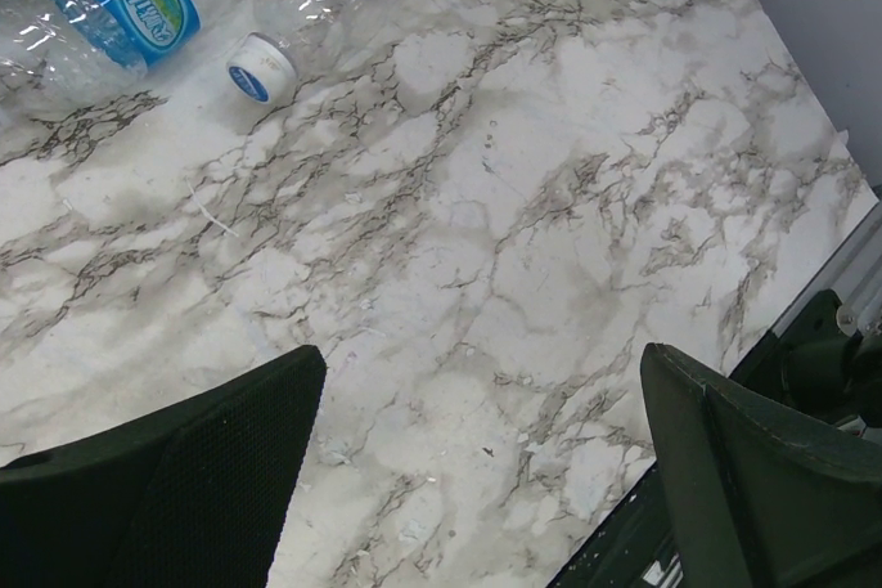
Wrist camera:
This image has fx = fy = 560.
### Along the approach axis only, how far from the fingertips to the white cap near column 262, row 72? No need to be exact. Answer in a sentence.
In the pointing direction, the distance still to close between the jaws and the white cap near column 262, row 72 is 201 millimeters.

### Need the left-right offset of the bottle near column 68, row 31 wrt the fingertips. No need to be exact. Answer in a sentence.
The TCP must translate sideways to align with the bottle near column 68, row 31, by 227 millimeters left.

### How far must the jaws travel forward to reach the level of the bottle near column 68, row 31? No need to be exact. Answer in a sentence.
In the pointing direction, the distance still to close between the jaws and the bottle near column 68, row 31 is 216 millimeters.

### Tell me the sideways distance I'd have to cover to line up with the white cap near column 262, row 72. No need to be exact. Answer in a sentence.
I need to move sideways to line up with the white cap near column 262, row 72, and the move is 124 millimeters left.

